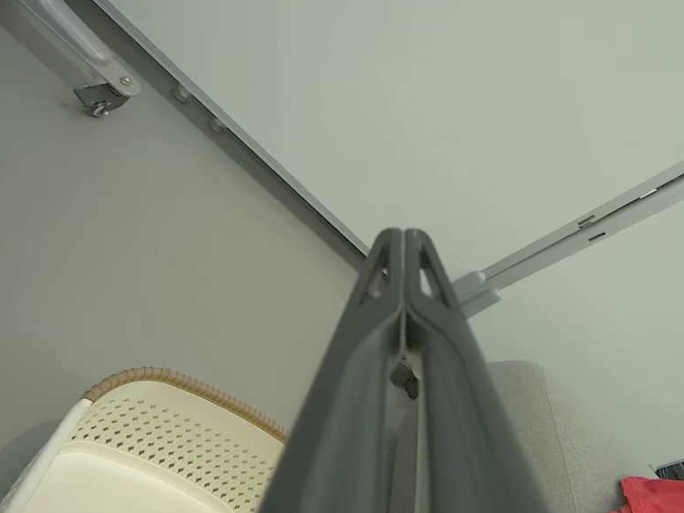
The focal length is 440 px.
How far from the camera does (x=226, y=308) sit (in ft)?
2.362

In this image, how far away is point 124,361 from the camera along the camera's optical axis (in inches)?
22.61

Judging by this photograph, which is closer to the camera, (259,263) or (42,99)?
(42,99)

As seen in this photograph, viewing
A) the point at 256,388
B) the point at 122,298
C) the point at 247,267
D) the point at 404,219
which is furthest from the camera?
the point at 404,219

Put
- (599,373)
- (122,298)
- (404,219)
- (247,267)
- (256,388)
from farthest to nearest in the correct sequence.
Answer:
1. (599,373)
2. (404,219)
3. (247,267)
4. (256,388)
5. (122,298)

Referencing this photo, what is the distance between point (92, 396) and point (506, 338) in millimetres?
928

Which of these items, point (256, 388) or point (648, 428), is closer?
point (256, 388)

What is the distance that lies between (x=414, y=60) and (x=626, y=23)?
13.09 inches

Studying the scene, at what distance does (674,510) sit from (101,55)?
3.254 ft

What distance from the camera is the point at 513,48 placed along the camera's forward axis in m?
0.649

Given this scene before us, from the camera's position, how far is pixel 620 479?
59.6 centimetres

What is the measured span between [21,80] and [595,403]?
144.6 cm

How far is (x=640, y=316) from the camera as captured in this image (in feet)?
3.144

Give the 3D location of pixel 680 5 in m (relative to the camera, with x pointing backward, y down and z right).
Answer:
(-0.563, -0.376, 0.508)

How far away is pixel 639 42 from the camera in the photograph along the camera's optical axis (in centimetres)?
60.7

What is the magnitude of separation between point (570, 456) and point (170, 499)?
0.493 m

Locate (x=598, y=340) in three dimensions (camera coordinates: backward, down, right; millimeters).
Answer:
(-1028, 211, 631)

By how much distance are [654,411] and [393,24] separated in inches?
48.90

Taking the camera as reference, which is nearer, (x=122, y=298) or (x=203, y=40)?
(x=122, y=298)

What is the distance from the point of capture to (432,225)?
2.922 ft

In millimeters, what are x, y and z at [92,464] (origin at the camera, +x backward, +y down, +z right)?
(-481, 212, -253)

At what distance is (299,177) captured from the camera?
2.865 feet

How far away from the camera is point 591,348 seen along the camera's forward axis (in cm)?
104.7
